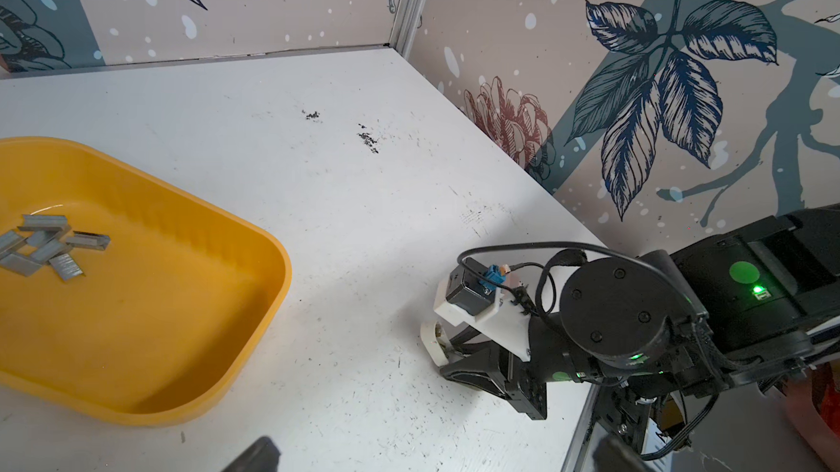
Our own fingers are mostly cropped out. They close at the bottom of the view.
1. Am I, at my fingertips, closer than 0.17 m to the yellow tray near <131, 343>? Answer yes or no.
No.
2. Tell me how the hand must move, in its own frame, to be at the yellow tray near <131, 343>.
0.247 m to the left; 0.085 m down; 0.153 m forward.
